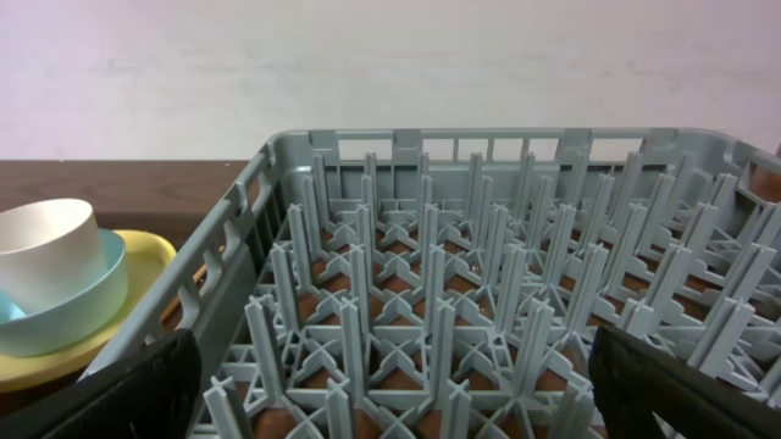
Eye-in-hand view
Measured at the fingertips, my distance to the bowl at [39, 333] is 312 mm.
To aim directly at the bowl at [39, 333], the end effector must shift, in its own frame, down.
